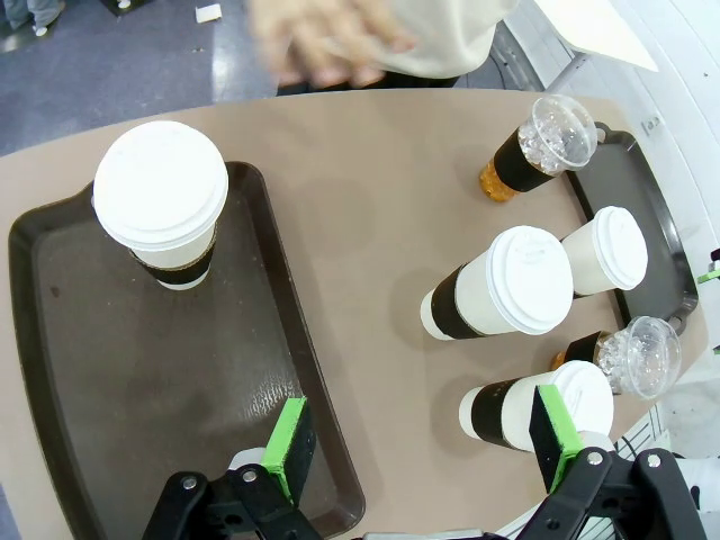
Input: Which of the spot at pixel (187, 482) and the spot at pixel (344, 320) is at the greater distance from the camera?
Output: spot at pixel (344, 320)
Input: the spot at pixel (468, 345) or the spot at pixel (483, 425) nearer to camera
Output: spot at pixel (483, 425)
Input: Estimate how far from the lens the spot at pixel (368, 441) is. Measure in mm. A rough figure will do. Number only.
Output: 394
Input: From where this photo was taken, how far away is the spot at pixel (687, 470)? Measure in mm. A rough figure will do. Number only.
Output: 1254
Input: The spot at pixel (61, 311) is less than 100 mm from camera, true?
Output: Nope.
